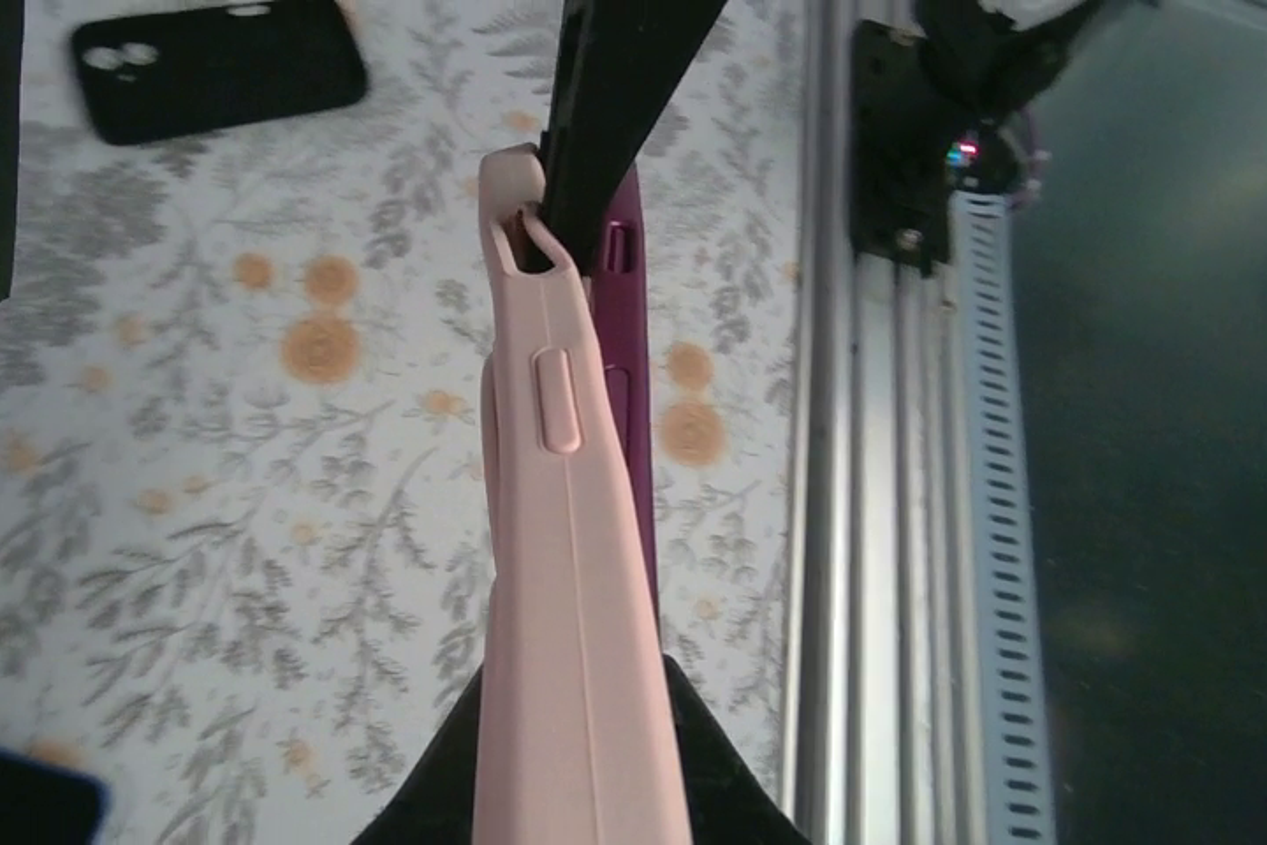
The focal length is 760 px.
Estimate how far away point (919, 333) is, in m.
0.481
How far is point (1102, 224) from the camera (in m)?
0.555
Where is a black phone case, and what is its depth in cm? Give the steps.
Location: (194, 71)
Edges: (81, 87), (356, 48)
Span in the image = √((356 - 81)² + (87 - 48)²) = 278 px
Physical span ≈ 15.1 cm
Distance = focal length × physical span / span in the image = 760 × 15.1 / 278 = 41.3 cm
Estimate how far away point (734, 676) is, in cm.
38.4
